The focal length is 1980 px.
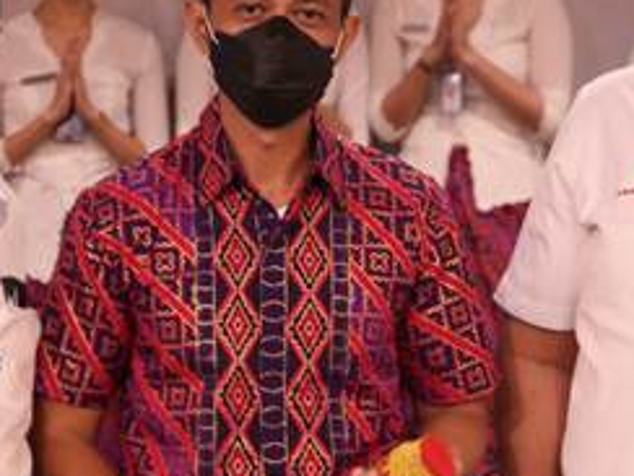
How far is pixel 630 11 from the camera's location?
209 inches

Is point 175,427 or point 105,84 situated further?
point 105,84

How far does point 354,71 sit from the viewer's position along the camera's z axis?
4663mm

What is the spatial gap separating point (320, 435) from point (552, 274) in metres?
0.34

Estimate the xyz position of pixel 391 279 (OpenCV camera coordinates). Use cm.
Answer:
(7, 4, 186)

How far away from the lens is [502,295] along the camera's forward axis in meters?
2.08

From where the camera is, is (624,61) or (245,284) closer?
(245,284)

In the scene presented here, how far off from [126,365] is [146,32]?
314 cm

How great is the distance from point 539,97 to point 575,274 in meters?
2.56

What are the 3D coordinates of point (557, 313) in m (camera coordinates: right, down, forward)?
(0.25, 0.08, 2.03)

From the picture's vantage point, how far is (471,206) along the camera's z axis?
4317 mm

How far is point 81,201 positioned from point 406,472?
1.37ft

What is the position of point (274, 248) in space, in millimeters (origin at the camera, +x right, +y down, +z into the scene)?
(-40, 10, 1840)

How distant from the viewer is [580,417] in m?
1.98

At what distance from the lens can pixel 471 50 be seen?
4596 mm

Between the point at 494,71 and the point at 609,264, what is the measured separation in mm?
2607

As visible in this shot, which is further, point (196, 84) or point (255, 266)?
point (196, 84)

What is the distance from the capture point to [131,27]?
4.92 meters

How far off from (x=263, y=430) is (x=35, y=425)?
232 mm

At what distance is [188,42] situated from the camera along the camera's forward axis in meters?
4.90

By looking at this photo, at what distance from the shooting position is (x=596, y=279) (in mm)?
1971
